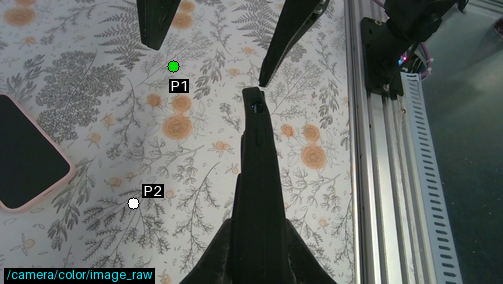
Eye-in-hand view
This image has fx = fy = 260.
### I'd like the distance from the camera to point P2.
~307 mm

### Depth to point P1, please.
~406 mm

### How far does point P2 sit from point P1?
~218 mm

